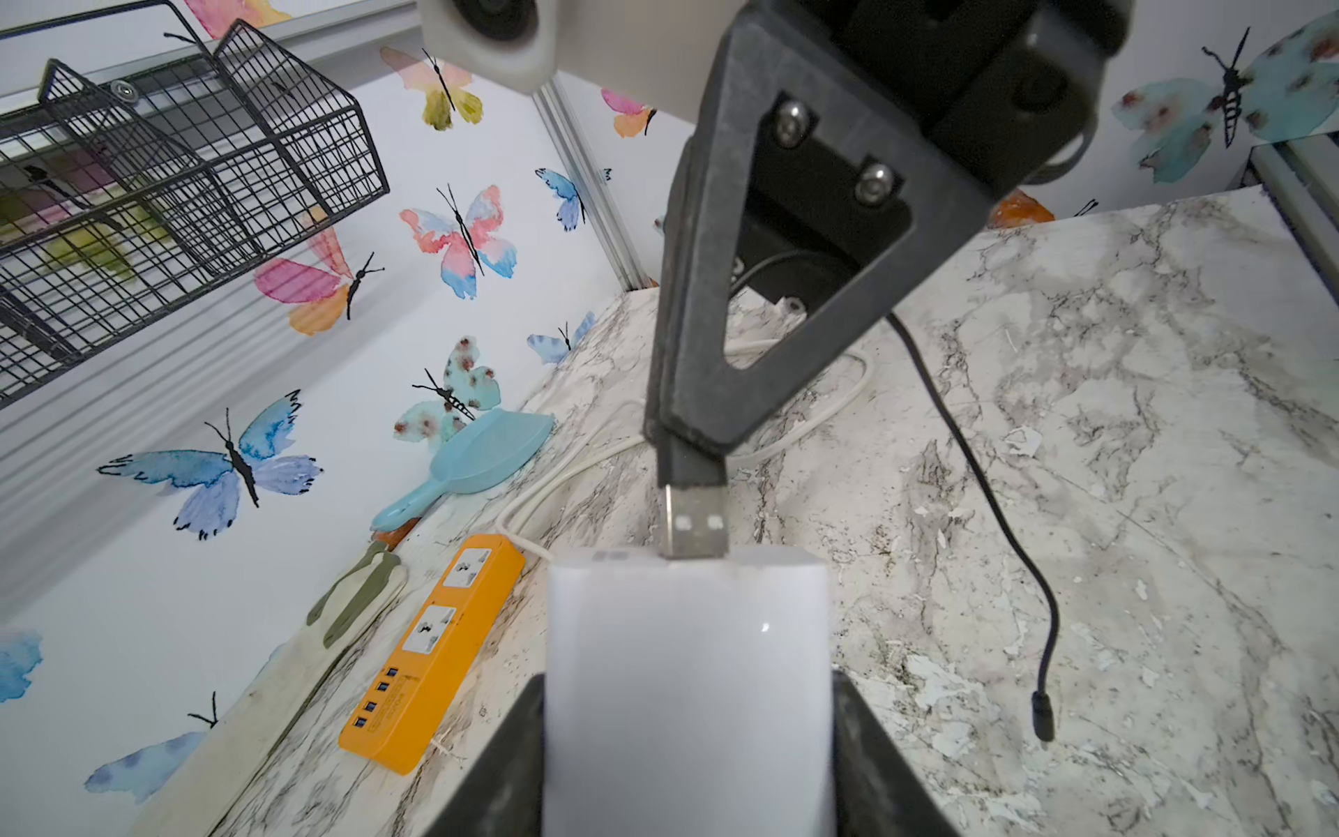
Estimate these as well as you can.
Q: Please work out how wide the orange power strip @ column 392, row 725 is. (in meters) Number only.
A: 0.052
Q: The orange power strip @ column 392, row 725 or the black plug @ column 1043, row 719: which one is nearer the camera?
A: black plug
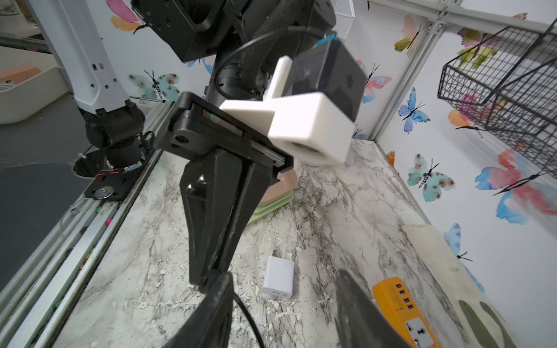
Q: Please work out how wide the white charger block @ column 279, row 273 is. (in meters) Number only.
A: 0.048
